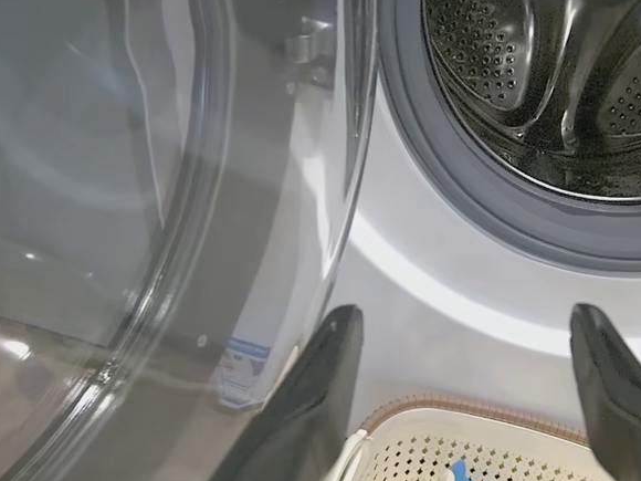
Input: How far away from the viewer does the spot at x=484, y=285 sit?
Output: 403 millimeters
Input: Taking depth into account, what's the distance between the spot at x=401, y=226 and the spot at x=432, y=247?
Output: 28 millimeters
Input: Can you tell how far the spot at x=432, y=247 is from the camera?
Output: 398 millimeters
Input: Not the pixel distance, the real one: how far is the spot at x=502, y=195 from the spot at x=629, y=438?
Output: 311 millimeters
Input: the spot at x=416, y=52 further than 520 millimeters from cam
Output: no
Input: Give me the range from the camera to the spot at x=542, y=415.
Output: 446 millimeters
